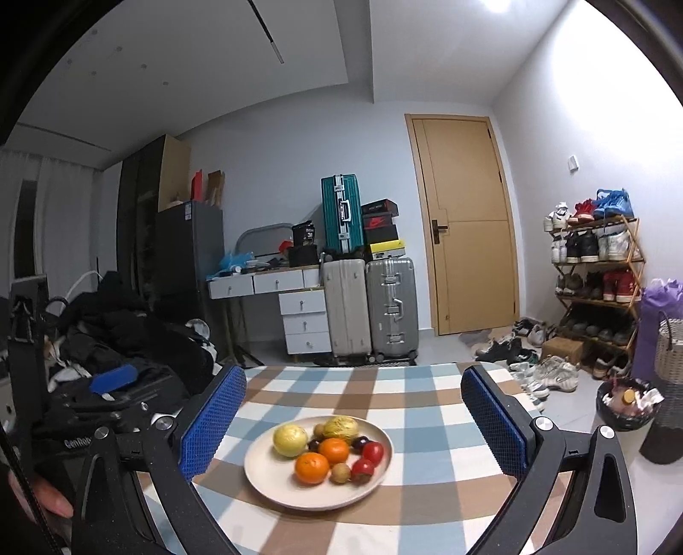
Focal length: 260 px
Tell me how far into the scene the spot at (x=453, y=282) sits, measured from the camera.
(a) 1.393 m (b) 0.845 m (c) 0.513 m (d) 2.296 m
(d)
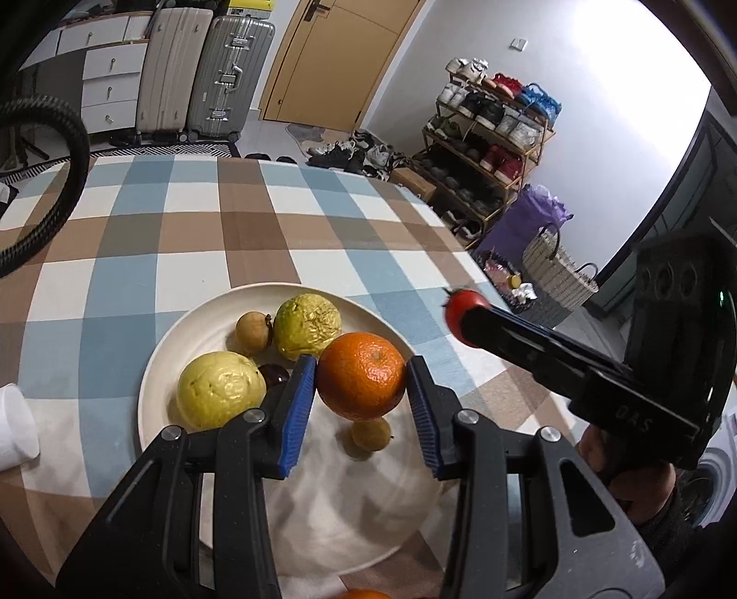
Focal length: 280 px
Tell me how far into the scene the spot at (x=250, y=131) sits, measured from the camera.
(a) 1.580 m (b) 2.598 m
(a)
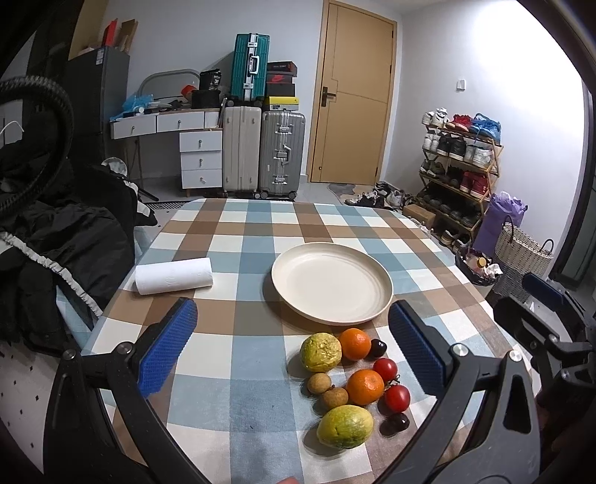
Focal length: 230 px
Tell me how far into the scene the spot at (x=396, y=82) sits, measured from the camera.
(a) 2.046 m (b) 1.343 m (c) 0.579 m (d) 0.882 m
(a)
